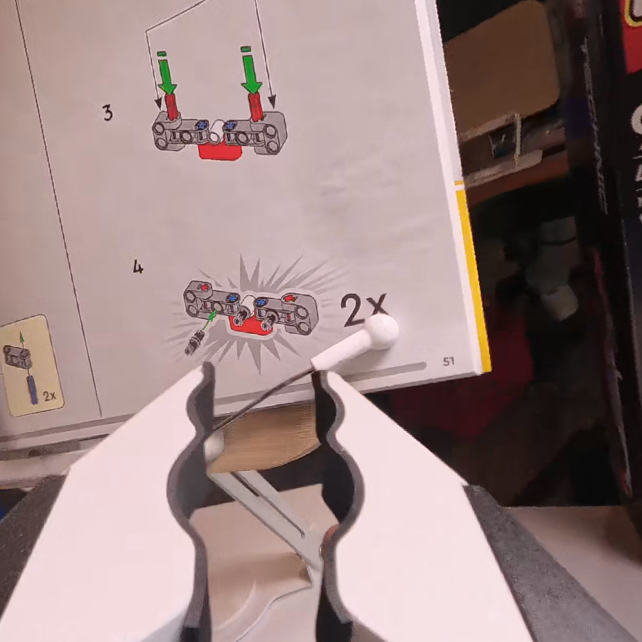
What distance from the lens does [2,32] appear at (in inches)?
8.19

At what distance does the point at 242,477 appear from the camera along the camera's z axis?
25.3 cm

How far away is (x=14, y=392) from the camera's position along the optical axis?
7.98 inches

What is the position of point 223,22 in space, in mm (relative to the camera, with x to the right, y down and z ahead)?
(-32, -89, 183)

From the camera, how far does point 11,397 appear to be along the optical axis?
0.20 meters

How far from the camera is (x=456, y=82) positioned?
1392 millimetres

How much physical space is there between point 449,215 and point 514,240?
1.95m

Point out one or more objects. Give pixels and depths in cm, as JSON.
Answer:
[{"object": "open instruction booklet", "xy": [184, 133], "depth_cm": 18.6}]

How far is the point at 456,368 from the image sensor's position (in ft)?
0.50

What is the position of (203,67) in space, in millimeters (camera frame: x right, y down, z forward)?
(-39, -77, 185)

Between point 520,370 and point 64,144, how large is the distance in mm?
1721

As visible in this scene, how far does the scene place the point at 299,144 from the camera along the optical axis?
173 millimetres

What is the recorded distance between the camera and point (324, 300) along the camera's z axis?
0.553 ft
